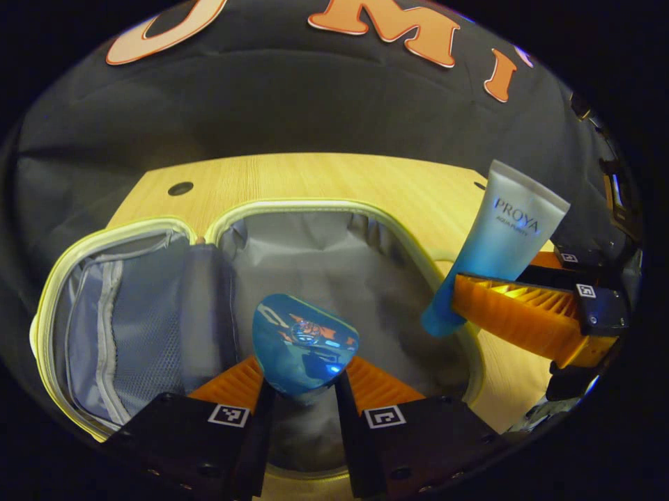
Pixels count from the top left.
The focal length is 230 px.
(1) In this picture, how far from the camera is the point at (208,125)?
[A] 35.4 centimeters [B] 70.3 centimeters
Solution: A
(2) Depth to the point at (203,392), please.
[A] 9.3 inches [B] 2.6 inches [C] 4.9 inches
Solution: B
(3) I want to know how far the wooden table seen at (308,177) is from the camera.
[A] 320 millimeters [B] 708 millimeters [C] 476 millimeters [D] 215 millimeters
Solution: C
